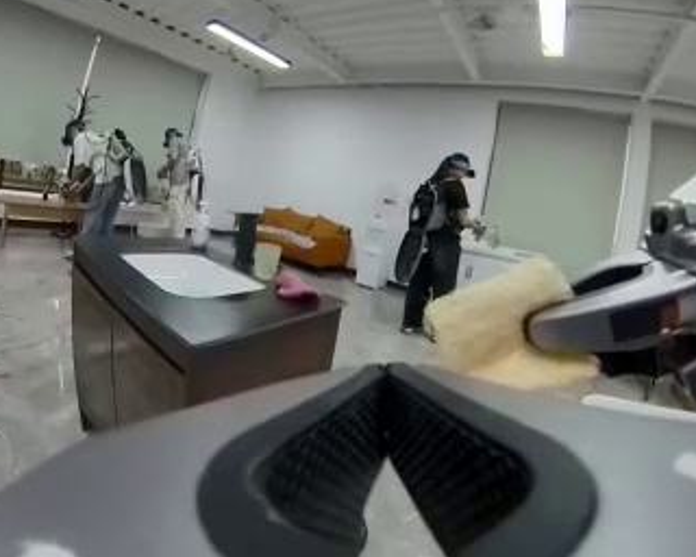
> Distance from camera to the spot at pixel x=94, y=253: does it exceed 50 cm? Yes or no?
Yes.
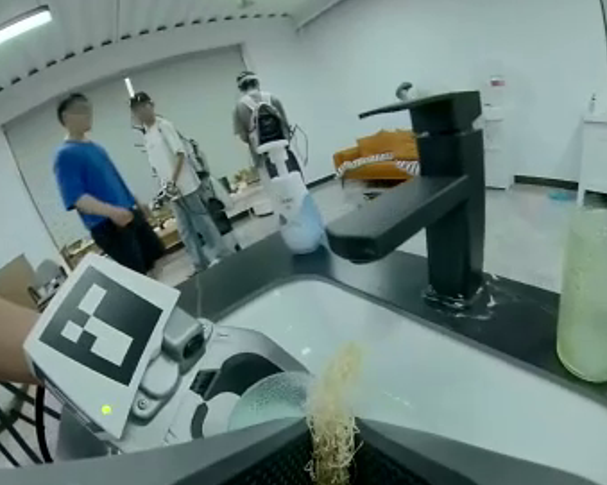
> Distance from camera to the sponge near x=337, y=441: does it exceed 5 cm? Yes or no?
Yes.
